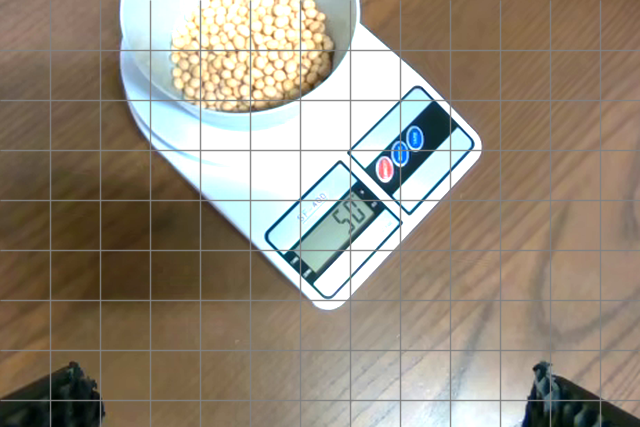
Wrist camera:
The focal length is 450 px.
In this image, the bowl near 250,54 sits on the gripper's left.
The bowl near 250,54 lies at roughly 0.251 meters from the camera.
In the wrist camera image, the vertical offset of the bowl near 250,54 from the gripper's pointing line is 0.055 meters up.
